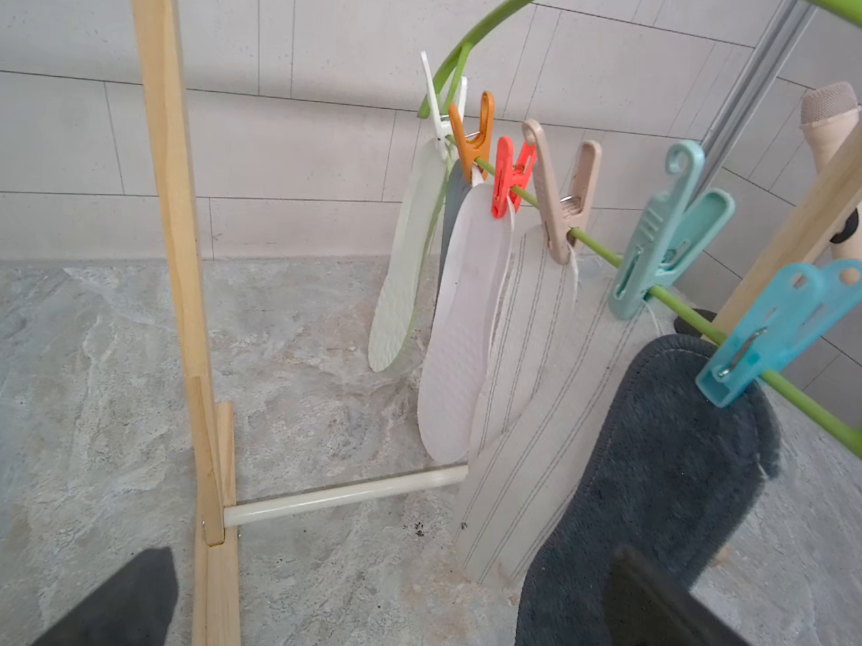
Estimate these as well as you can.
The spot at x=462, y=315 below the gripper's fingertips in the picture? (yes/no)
No.
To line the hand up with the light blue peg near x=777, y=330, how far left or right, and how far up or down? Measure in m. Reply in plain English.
Correction is 0.130 meters right and 0.013 meters up.
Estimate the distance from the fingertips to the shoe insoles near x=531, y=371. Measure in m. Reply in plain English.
Roughly 0.199 meters.
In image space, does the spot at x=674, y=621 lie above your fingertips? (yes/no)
No.
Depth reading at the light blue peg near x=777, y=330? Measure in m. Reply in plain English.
It's about 0.151 meters away.
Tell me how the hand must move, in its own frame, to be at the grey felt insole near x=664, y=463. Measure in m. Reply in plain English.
It's 0.115 meters right, 0.052 meters down and 0.078 meters forward.
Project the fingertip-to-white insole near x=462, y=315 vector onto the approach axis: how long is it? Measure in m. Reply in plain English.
That'd be 0.235 meters.
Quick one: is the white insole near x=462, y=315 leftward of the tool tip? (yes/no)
No
